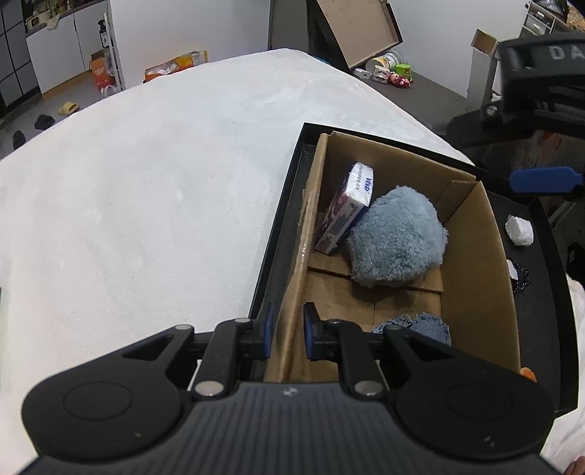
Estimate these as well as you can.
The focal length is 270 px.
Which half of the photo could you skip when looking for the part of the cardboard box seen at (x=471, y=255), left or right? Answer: left
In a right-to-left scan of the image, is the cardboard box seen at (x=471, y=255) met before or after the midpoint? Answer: before
